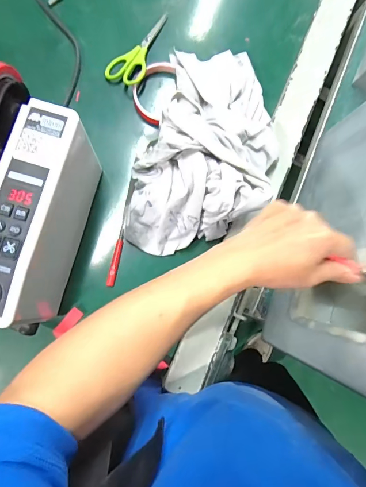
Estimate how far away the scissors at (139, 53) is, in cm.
47.3
